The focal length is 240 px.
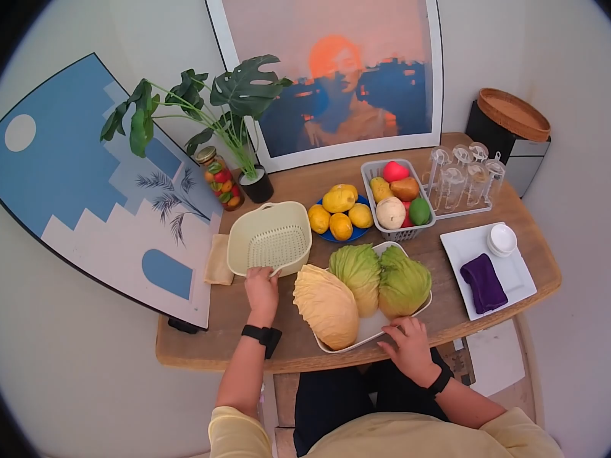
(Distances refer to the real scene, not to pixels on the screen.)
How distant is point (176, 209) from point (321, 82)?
59.4cm

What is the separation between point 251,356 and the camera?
363mm

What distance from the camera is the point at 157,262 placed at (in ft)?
1.639

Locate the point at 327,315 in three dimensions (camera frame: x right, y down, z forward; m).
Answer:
(0.034, 0.139, 0.359)

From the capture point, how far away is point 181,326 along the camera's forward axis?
0.556 meters

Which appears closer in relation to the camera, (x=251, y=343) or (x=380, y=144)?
(x=251, y=343)

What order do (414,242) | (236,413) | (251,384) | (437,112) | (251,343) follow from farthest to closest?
(437,112) → (414,242) → (251,343) → (251,384) → (236,413)

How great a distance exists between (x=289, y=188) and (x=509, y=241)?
0.744 meters

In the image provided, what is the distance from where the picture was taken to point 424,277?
0.356 m

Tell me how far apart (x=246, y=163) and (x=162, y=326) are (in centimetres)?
59.1

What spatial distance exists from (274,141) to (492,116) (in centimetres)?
83.9

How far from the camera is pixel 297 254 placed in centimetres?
55.2

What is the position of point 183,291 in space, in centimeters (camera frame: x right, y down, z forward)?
(-32.4, 16.2, 54.4)

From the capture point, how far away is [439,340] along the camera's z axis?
416mm

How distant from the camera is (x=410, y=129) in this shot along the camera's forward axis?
2.480 feet

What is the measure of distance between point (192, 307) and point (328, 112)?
0.730 m

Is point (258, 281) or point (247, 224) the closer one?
point (258, 281)

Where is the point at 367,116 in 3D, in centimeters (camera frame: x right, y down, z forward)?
(21.1, -39.7, 73.5)

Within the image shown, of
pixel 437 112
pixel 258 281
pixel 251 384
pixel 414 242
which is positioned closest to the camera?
pixel 251 384

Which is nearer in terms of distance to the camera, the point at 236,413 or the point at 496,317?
the point at 236,413

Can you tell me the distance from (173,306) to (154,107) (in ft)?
1.590

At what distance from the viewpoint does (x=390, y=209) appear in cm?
51.5

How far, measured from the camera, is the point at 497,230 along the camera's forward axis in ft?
1.536
